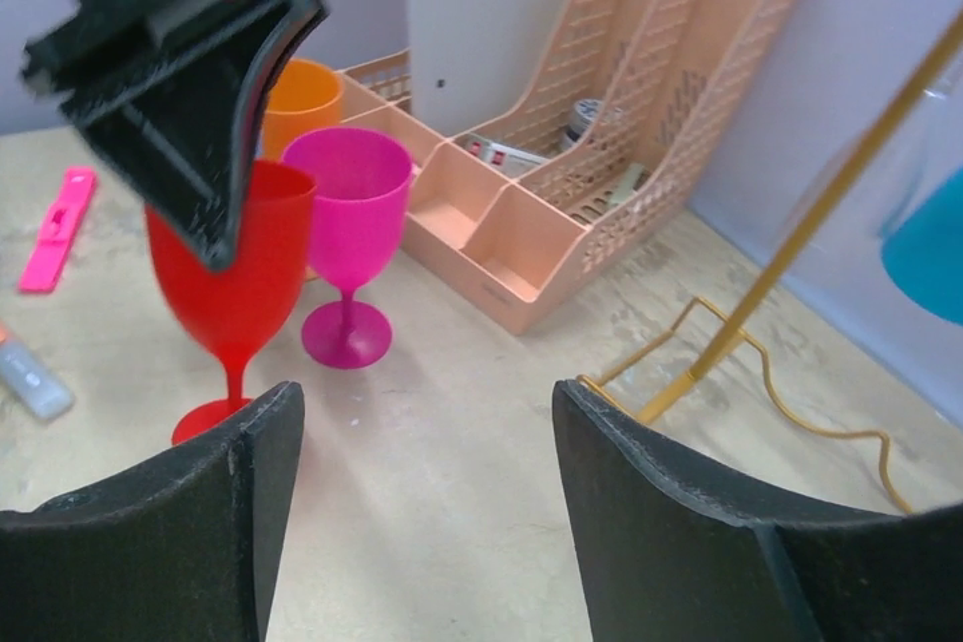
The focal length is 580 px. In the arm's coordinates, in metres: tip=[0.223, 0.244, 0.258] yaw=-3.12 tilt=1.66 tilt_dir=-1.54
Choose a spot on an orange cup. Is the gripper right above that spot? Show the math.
Orange cup: pixel (314, 114)
Spot straight below the gripper: below the image
Offset right in the image ≈ -0.073 m
Offset up in the image ≈ 0.296 m
Image right, in the arm's axes = (cos(yaw), sin(yaw)) = (cos(-3.12), sin(-3.12)) = (-1.000, -0.022)
Image up, in the arm's axes = (-sin(yaw), cos(yaw)) = (0.022, -1.000)
Move = offset right · image right + offset up · image up = -0.073 · (-1.000, -0.022) + 0.296 · (0.022, -1.000) = (0.080, -0.294) m
Goal = tip + move = (0.223, 0.244) + (0.080, -0.294) = (0.303, -0.050) m
Distance to move = √(0.080² + (-0.294)²) = 0.305 m
Lined up (within 0.02 m)? 0.305 ≥ 0.02, so no
